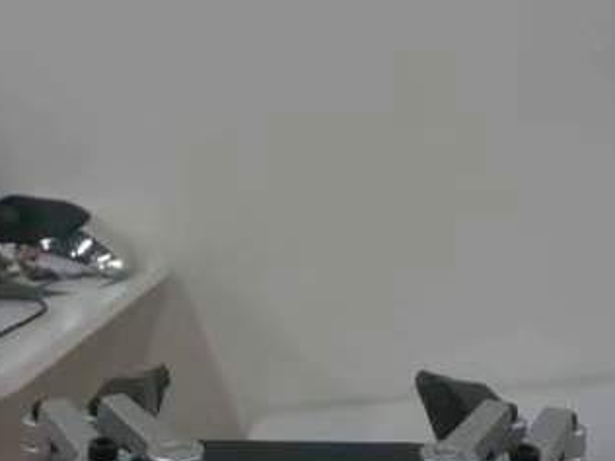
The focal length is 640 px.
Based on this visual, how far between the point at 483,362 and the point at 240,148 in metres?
0.371

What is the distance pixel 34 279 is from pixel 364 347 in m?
0.395

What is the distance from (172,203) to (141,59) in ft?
0.575

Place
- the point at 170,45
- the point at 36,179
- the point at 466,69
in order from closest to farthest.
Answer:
the point at 466,69 < the point at 170,45 < the point at 36,179

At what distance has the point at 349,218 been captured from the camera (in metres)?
0.740

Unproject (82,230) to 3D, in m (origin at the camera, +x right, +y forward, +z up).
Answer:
(-0.262, 0.732, 0.000)

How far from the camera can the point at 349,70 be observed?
28.08 inches

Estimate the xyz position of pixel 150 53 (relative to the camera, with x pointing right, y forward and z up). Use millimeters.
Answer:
(-186, 747, 210)

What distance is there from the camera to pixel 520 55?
2.239ft

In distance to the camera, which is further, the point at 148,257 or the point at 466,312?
the point at 148,257

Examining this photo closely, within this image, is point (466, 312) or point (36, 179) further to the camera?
point (36, 179)

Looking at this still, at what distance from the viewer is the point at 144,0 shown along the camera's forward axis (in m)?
0.738

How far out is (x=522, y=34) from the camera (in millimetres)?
679

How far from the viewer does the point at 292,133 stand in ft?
2.412

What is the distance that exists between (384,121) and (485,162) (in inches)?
4.65

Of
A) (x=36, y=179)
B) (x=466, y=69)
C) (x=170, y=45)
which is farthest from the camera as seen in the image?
(x=36, y=179)

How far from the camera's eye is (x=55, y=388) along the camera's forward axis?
84.1 cm

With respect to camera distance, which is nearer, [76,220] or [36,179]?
[76,220]

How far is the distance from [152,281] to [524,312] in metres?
0.421

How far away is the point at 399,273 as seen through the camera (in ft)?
2.430

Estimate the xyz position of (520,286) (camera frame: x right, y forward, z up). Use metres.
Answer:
(0.234, 0.720, -0.062)

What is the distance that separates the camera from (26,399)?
84.9 centimetres

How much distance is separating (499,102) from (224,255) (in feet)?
1.170
